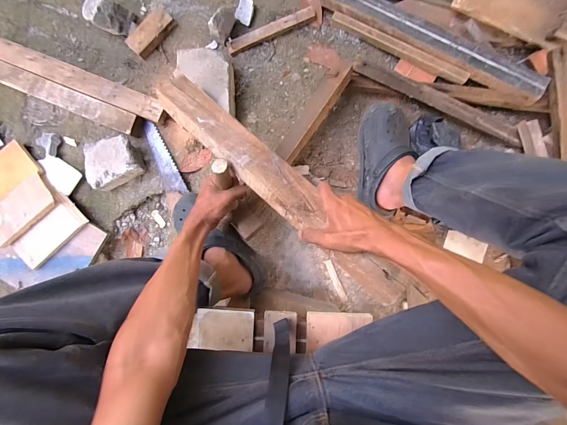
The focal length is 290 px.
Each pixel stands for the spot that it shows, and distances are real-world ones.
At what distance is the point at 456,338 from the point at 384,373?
0.303 ft

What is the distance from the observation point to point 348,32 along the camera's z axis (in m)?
0.78

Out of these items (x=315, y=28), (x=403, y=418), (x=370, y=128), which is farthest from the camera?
(x=315, y=28)

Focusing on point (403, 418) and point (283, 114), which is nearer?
point (403, 418)

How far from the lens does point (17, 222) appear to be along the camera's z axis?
0.73 metres

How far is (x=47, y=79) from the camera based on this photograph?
76.1 cm

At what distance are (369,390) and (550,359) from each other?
17.4 cm

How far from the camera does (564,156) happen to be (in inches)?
27.47

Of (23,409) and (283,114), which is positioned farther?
(283,114)

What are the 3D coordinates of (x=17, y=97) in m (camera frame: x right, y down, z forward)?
(-0.753, -0.326, 0.794)

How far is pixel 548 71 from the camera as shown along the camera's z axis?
690 millimetres

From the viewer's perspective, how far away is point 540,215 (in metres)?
0.38

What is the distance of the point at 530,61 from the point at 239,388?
0.95m

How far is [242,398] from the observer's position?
0.34 meters

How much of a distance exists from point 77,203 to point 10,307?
53.8 cm

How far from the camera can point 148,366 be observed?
1.021 feet

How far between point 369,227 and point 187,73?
1.971 feet

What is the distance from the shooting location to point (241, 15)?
0.78 metres

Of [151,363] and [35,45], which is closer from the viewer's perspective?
[151,363]

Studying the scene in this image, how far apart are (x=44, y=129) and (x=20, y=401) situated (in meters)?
0.81

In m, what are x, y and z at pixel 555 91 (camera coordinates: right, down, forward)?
(0.598, -0.266, 0.684)

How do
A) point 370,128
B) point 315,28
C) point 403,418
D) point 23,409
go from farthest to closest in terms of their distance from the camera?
1. point 315,28
2. point 370,128
3. point 403,418
4. point 23,409

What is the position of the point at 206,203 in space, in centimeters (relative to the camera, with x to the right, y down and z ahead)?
(-13.5, -1.6, 50.5)
